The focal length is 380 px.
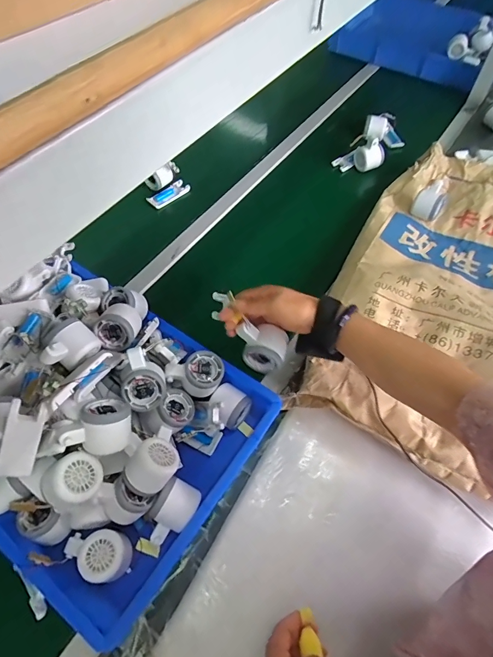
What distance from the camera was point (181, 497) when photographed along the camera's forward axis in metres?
0.51

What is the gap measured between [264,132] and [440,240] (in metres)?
1.04

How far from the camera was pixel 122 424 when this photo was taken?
0.47 m

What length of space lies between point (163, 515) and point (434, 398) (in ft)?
1.23

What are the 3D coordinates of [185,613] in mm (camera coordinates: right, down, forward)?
(-79, 367, 484)

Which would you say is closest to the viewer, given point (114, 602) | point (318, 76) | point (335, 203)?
point (114, 602)

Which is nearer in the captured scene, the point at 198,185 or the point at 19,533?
the point at 19,533

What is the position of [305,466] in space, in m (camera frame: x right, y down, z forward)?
(0.090, 0.210, 0.573)

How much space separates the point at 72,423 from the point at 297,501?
0.34 meters

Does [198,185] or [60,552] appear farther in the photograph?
[198,185]

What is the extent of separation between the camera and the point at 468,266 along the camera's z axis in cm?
76.3

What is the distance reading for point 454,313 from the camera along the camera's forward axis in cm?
60.2

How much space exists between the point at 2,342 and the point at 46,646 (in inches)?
19.53

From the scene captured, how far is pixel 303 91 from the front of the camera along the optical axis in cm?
140.0

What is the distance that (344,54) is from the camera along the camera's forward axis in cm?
124.0

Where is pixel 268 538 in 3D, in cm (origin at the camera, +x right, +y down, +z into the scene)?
(3.2, 30.0, 53.8)

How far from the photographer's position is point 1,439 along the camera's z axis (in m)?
0.43

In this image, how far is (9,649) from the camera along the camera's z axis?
56.6cm

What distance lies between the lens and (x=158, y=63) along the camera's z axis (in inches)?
6.29

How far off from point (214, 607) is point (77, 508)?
22.0cm

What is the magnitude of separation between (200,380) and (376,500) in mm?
313

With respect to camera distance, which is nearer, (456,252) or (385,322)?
(385,322)

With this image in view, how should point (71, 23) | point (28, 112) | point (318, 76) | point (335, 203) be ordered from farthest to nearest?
point (318, 76)
point (335, 203)
point (71, 23)
point (28, 112)
